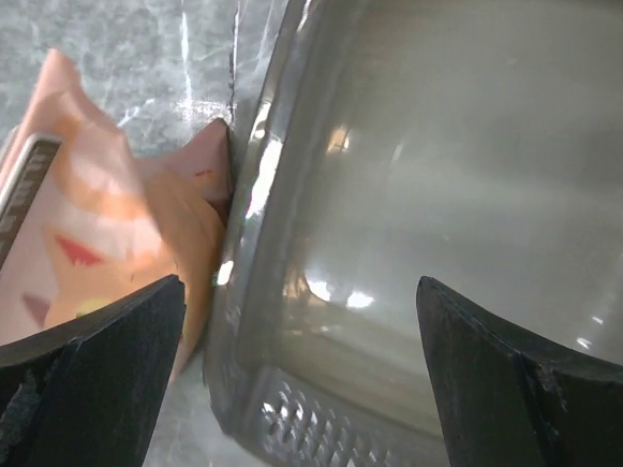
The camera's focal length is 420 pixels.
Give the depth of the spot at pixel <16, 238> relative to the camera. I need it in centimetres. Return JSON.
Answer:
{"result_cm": 20.3}
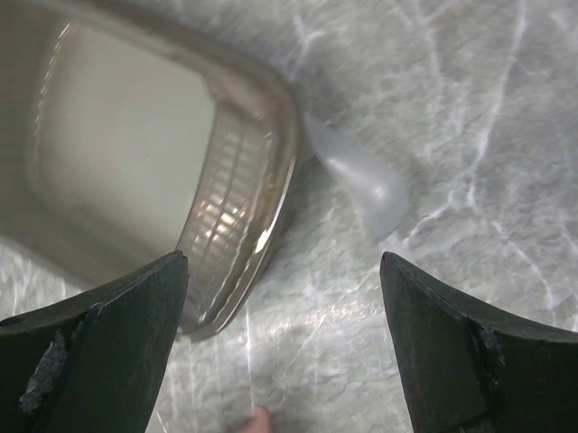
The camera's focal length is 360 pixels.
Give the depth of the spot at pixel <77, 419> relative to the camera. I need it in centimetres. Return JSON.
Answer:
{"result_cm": 7.8}
